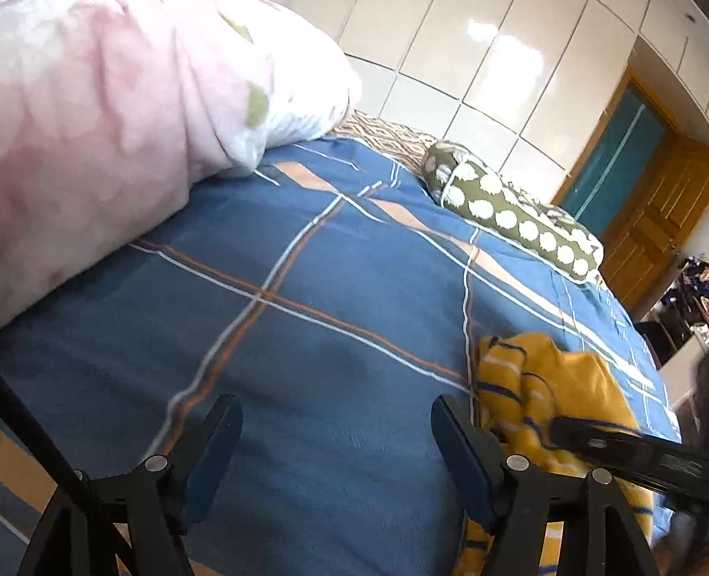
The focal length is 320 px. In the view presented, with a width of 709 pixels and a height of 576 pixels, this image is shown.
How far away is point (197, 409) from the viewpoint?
143 mm

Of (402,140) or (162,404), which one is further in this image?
(402,140)

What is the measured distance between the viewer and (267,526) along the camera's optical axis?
0.372ft

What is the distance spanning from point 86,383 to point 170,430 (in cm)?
5.8

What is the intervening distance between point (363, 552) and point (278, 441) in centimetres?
7.5

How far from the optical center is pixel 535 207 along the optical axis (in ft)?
1.75

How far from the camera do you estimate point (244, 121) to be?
211mm

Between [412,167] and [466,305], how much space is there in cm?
41.2

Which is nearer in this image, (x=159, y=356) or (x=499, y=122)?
(x=159, y=356)

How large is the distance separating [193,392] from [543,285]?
0.50 m

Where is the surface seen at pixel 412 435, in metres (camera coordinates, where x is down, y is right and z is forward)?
(0.092, 0.038, 0.184)

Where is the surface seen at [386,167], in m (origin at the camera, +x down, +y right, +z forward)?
(-0.210, 0.056, 0.525)

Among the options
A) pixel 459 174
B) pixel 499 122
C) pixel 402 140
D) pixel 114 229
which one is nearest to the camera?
pixel 114 229

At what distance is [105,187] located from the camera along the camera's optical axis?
0.13m

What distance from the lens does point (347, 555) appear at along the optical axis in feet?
0.37

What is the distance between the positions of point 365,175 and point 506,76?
5.821 feet

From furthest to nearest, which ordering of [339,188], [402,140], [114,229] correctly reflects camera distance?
[402,140]
[339,188]
[114,229]

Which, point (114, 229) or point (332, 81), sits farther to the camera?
point (332, 81)

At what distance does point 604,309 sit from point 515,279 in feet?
1.08

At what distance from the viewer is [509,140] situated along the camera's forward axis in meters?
1.70

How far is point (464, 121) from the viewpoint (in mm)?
1700

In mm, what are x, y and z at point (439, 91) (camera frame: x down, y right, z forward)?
(-1200, 523, 1615)

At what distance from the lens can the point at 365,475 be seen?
152mm
